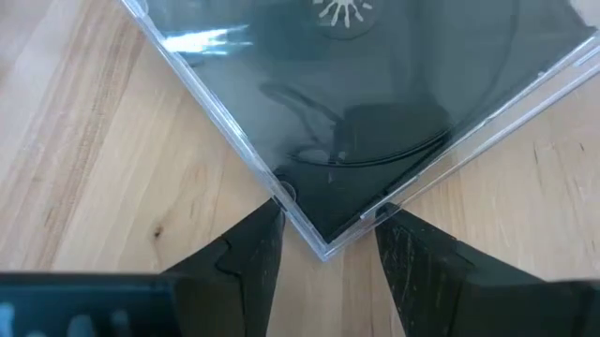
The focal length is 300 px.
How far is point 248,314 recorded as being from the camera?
6.8cm

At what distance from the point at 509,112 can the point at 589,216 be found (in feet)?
0.154

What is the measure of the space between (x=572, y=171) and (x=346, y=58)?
0.099 meters

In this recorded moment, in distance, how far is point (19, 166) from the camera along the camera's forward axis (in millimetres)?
97

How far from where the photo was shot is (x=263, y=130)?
105 millimetres

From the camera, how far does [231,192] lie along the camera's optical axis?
0.327ft

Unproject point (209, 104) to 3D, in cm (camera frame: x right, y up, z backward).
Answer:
(-3.2, 2.3, -10.8)

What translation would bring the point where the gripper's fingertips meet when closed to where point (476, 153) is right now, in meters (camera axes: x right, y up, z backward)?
(0.056, 0.024, -0.004)

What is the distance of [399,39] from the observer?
113 mm

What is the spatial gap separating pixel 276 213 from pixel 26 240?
0.246 ft

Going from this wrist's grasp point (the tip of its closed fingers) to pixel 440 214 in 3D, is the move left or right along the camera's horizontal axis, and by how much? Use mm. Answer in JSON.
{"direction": "right", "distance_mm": 38}

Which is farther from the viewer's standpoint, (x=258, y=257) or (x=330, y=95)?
(x=330, y=95)

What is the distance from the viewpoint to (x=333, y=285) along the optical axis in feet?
0.301

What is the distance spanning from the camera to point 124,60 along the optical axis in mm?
115

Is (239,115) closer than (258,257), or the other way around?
(258,257)

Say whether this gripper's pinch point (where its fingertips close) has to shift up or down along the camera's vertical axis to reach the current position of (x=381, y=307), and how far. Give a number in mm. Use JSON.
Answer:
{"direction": "down", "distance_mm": 24}

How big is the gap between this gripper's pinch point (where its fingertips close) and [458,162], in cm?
5.2

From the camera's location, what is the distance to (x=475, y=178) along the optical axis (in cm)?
11.1

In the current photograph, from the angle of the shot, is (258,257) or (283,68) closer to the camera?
(258,257)

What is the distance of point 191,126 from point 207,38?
33 mm

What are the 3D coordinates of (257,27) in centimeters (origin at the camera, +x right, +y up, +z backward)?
(-1.6, 5.2, -11.2)

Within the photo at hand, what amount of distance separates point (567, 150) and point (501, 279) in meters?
0.099

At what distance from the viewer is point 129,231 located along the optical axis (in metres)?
0.093

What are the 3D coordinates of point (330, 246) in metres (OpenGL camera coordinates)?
(0.010, -0.024, -0.096)
